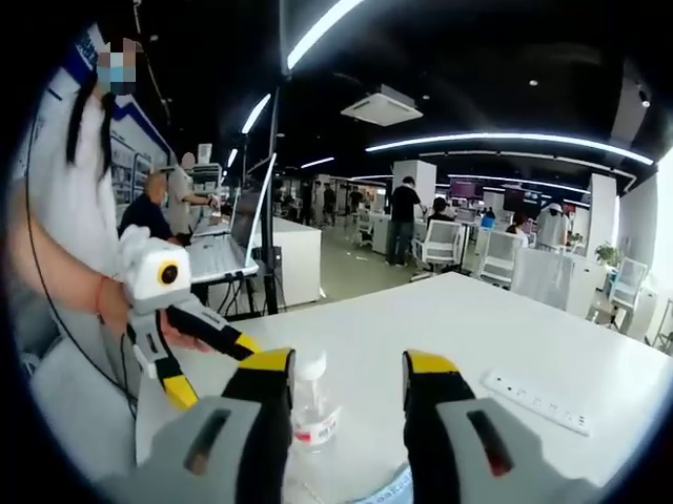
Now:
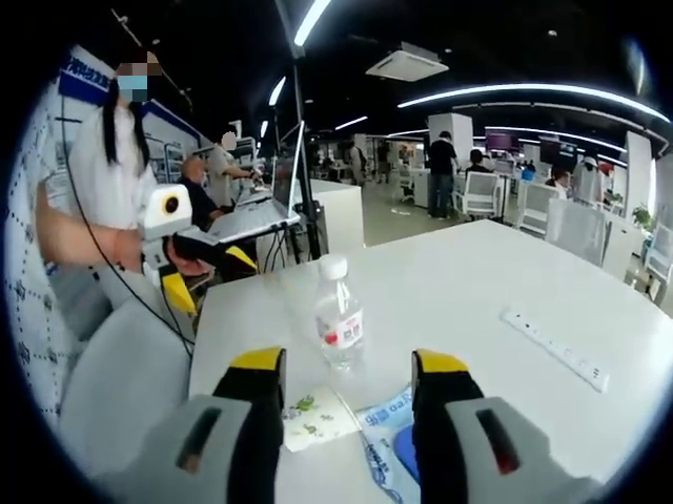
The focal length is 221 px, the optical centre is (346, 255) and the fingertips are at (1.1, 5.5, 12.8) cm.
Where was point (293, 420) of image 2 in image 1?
out of view
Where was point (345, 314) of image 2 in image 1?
[322, 416]
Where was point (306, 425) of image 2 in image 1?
out of view
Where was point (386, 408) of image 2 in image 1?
[372, 501]
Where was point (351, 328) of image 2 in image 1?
[328, 426]
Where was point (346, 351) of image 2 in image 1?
[320, 445]
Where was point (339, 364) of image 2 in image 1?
[309, 454]
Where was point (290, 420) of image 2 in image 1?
out of view
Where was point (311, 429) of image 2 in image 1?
out of view
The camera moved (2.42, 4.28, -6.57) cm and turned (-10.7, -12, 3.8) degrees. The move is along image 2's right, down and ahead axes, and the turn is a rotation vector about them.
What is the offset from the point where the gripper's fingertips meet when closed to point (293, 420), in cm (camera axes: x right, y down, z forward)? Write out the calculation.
Match in image 1: out of view, so can't triangulate
Depth by eye ≈ 17.5 cm
Right of the camera ≈ -5.4 cm
Down from the camera ≈ 17.0 cm
From the fingertips = (right, down, depth) - fingertips = (-5.4, 17.0, 17.5) - (1.1, 5.5, 12.8) = (-6.5, 11.5, 4.7) cm
Between the fingers? no
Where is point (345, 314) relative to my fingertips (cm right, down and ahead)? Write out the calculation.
Match in image 1: (322, 416)
Lens distortion: too large to triangulate
Depth by eye ≈ 24.7 cm
Right of the camera ≈ -0.1 cm
Down from the camera ≈ 6.8 cm
From the fingertips = (right, down, depth) - fingertips = (-0.1, 6.8, 24.7) - (1.1, 5.5, 12.8) = (-1.2, 1.3, 11.9) cm
Between the fingers? no
